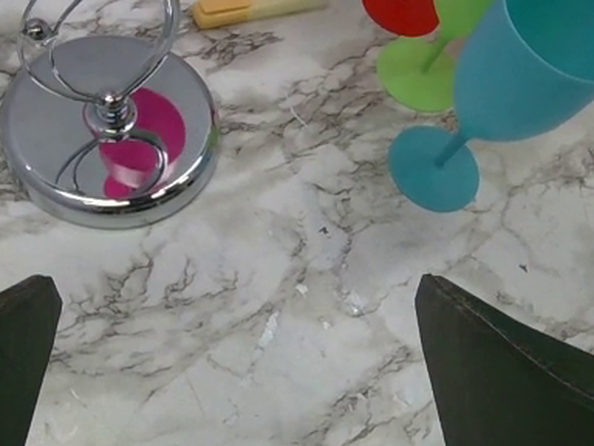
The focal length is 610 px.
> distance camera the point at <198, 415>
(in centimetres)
35.6 cm
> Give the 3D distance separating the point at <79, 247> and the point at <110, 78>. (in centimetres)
11.2 cm
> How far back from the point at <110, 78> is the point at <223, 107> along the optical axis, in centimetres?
6.0 cm
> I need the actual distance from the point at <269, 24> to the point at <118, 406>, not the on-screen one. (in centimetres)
31.7 cm
